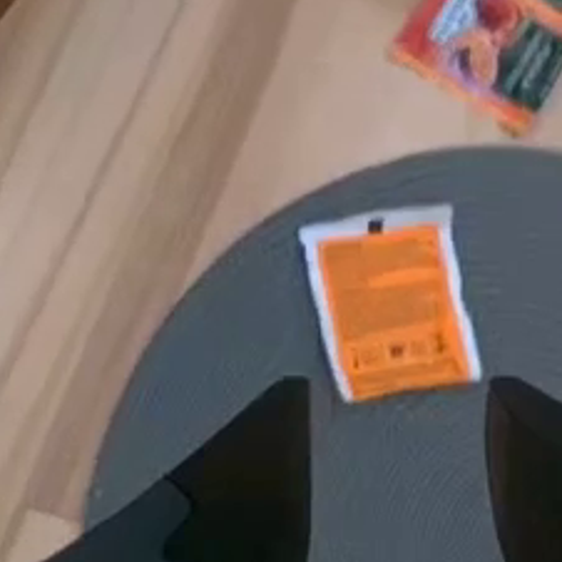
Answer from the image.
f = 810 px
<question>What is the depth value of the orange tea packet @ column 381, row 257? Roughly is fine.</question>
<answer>350 mm</answer>
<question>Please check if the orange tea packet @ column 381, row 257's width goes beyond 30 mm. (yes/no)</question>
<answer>yes</answer>
